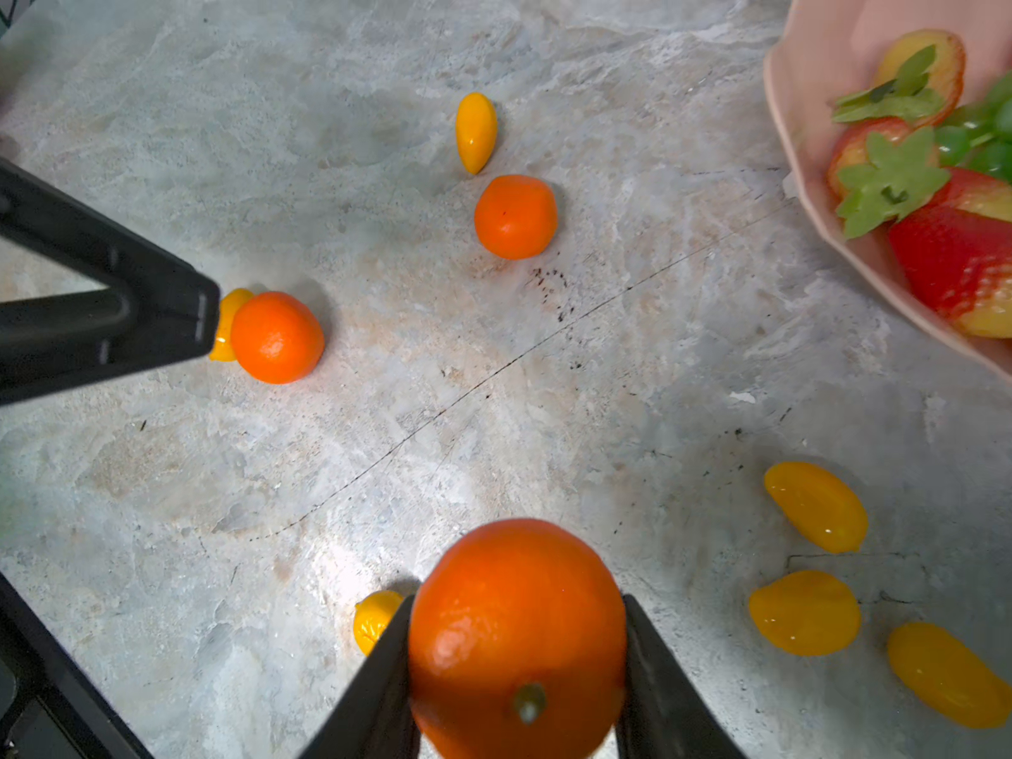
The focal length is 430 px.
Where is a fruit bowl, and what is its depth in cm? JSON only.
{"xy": [822, 61], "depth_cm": 21.1}
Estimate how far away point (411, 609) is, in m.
0.091
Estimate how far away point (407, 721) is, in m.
0.084
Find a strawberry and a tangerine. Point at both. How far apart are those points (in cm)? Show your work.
Strawberry: pixel (999, 277), depth ≈ 14.4 cm
Tangerine: pixel (518, 612), depth ≈ 7.6 cm
Gap across the image ≈ 17.9 cm
Depth gap = 14.4 − 7.6 = 6.8 cm
Straight-line distance = √(gap across the image² + depth gap²) = √(17.9² + 6.8²) = 19.1 cm
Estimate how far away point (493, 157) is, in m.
0.249
